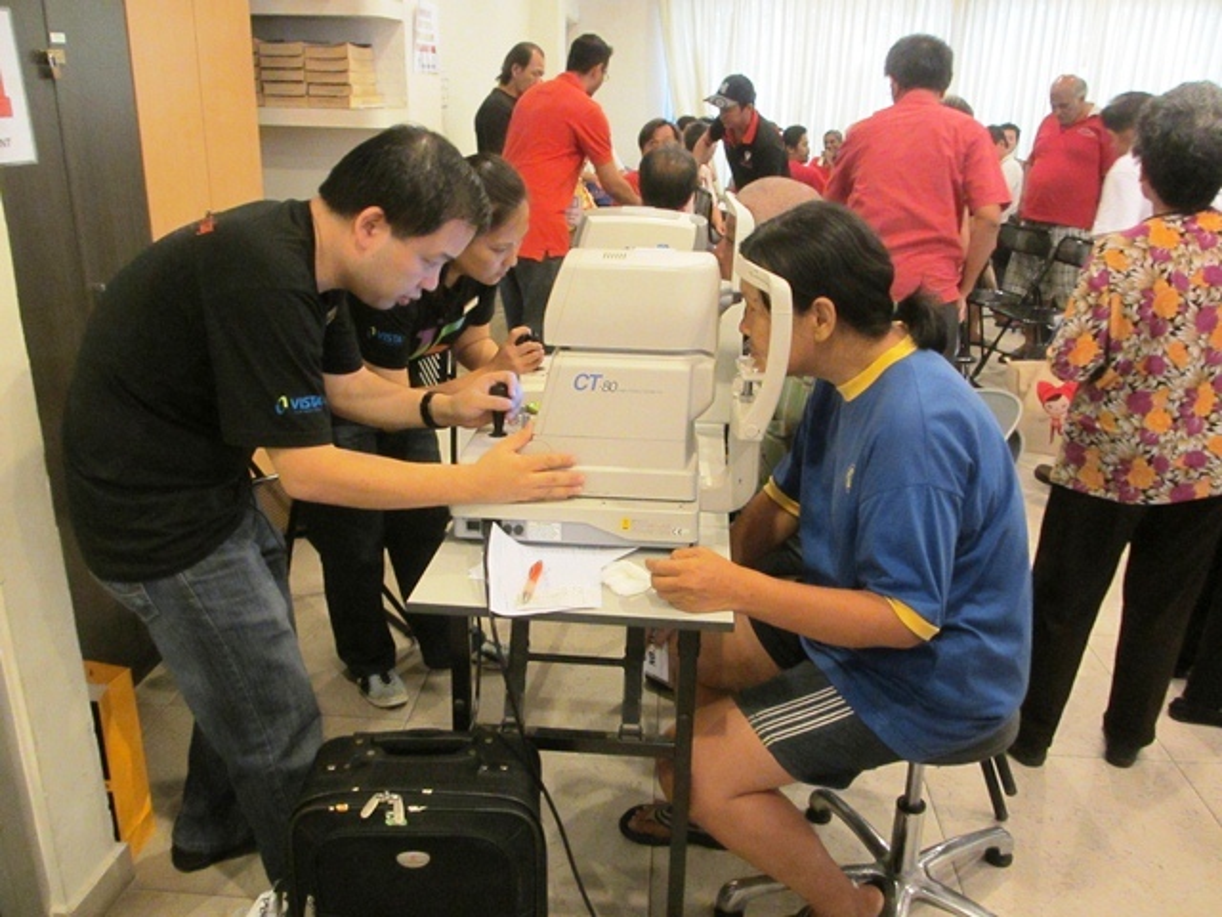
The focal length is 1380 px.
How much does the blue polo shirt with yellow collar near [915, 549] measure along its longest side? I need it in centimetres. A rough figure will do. roughly 71 cm
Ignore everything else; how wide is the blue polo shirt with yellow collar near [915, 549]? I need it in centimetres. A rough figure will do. roughly 40 cm
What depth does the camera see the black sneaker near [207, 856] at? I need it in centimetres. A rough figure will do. roughly 299 cm
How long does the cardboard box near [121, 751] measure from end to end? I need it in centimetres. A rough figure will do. roughly 41 cm
